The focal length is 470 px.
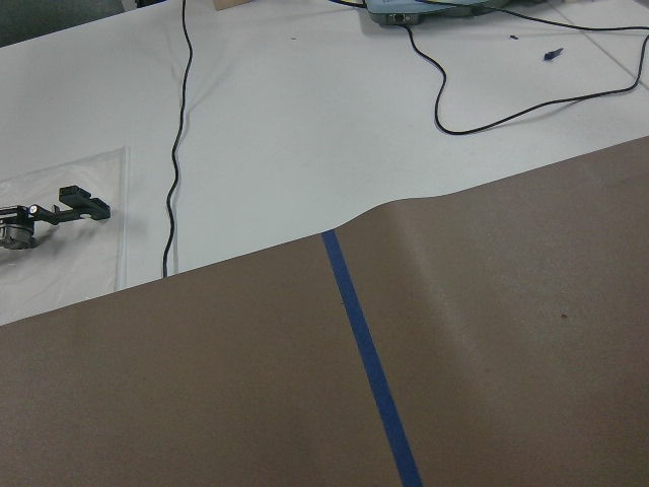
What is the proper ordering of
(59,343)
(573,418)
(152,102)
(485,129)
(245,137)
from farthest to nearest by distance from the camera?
(152,102) > (245,137) > (485,129) > (59,343) > (573,418)

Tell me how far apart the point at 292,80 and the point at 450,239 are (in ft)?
1.356

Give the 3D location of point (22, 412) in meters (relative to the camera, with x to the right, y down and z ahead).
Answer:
(-0.197, 0.108, 0.305)

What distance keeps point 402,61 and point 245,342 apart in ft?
1.587

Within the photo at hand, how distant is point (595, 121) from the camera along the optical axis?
0.530 meters

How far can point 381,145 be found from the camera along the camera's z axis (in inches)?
21.82

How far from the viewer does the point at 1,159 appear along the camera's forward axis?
0.642 metres

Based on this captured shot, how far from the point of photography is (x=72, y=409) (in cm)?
30.2

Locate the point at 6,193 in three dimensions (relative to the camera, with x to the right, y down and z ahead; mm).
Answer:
(-405, -67, 598)

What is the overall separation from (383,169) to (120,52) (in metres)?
0.516

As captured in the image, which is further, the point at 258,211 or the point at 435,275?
the point at 258,211

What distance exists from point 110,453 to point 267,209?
0.297 m

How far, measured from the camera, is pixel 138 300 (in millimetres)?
342

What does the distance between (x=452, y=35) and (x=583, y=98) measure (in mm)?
207

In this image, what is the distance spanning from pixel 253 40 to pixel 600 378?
66.3cm

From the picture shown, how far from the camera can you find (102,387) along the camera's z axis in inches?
12.10

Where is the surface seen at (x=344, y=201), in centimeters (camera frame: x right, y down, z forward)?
(2.1, -4.9, 51.2)

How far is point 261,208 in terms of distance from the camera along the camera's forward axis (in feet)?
1.716

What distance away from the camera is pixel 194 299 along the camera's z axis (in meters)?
0.335

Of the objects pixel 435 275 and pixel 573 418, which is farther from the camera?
pixel 435 275

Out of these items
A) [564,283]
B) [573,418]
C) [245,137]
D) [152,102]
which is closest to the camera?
[573,418]

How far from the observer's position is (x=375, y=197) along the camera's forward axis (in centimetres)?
51.0

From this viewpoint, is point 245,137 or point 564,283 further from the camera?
point 245,137
